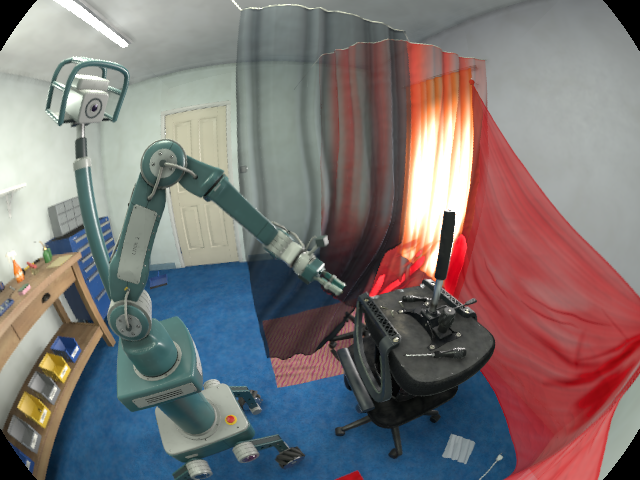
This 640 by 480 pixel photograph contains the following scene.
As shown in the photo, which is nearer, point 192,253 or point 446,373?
point 446,373

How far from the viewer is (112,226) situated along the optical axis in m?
2.139

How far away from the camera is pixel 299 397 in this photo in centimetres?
113.4

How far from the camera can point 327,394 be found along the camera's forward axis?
1.157 metres

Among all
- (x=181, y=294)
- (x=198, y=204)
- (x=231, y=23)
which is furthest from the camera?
(x=198, y=204)

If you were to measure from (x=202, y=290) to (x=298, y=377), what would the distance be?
150.5cm

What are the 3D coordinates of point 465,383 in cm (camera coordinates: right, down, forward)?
(99.5, 98.2, 108.0)

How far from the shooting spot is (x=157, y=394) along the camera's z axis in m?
0.368

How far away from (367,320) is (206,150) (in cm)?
251.1

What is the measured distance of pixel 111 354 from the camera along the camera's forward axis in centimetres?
112.8

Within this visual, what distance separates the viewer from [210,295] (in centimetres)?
211.2

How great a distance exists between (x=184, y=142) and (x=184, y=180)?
2428 mm

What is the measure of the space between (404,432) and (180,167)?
4.930 ft

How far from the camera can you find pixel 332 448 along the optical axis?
811mm

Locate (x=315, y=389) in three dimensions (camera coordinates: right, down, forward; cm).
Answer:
(-2.8, 94.2, 119.3)

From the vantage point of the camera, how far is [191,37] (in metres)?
1.148

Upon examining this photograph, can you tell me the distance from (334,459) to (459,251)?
1.533 m

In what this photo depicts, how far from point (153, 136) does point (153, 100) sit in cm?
47.0

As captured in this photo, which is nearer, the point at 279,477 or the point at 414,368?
the point at 414,368

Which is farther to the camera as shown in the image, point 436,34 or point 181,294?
point 181,294

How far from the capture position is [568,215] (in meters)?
0.644

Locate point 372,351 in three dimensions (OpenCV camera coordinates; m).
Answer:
(0.258, 0.549, 0.988)

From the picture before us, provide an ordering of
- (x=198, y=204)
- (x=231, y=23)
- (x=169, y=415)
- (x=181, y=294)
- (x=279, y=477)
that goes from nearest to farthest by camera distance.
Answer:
(x=169, y=415) < (x=279, y=477) < (x=231, y=23) < (x=181, y=294) < (x=198, y=204)
